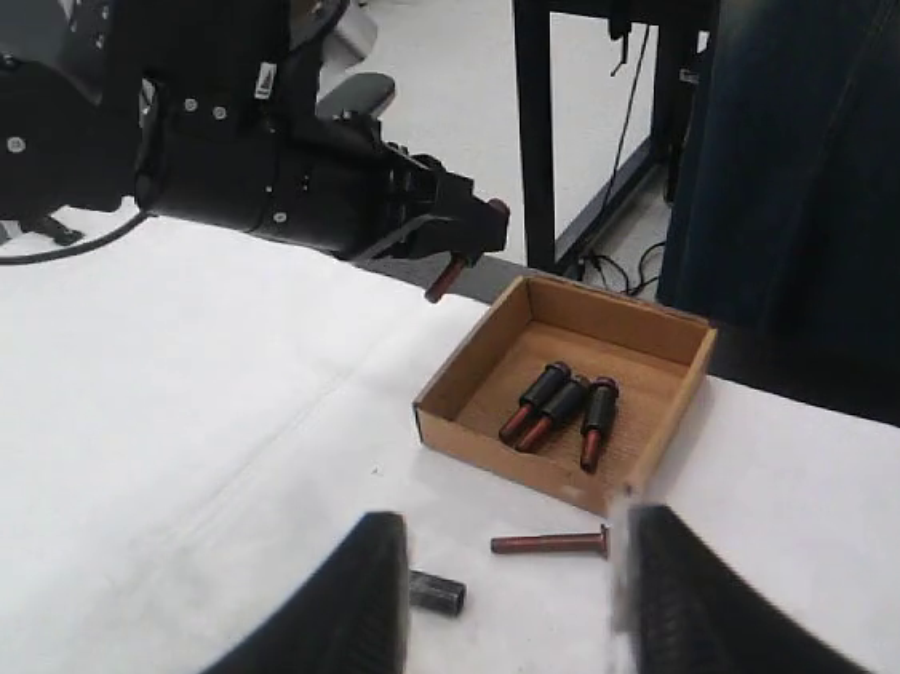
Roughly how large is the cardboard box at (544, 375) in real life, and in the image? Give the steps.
Actual size ≈ 15.5 cm
Endpoints: (464, 343), (676, 427)
Size in pixels = √((676 - 464)² + (427 - 343)²) = 228 px
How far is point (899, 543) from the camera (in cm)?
45.1
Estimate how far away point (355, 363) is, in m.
0.590
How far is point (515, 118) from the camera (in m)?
2.434
